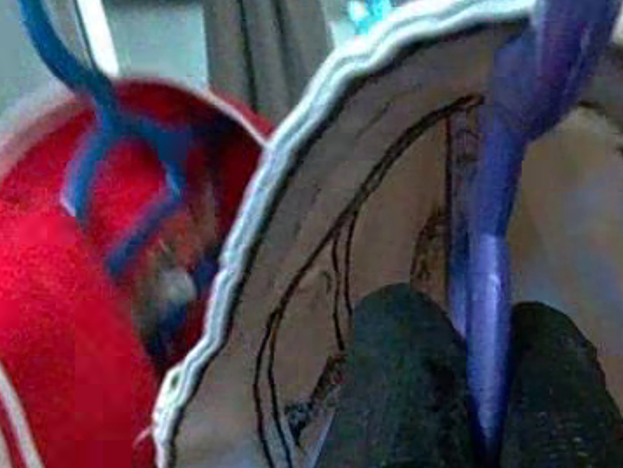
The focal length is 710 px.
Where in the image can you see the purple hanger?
(524, 116)

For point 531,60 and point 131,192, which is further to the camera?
point 131,192

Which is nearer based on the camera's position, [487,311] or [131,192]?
[487,311]

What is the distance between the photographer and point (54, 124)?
0.247 meters

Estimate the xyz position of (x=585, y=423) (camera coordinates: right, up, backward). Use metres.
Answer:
(0.026, -0.018, -0.064)

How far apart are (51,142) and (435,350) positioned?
0.671 feet

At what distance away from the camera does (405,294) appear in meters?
0.082

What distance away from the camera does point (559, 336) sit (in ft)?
0.252

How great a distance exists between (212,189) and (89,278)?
7.4 centimetres

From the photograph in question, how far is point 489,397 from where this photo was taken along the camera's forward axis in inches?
2.71

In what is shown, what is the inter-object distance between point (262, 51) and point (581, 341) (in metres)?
1.032

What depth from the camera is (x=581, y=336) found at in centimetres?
8.0

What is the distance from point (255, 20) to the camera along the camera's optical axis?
1.049 meters

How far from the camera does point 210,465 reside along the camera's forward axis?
15.8cm

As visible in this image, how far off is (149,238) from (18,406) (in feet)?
0.255

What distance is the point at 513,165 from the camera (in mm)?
77

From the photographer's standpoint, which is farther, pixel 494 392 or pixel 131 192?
pixel 131 192

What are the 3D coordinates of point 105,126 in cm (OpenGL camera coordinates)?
(-6.6, 3.5, -24.3)
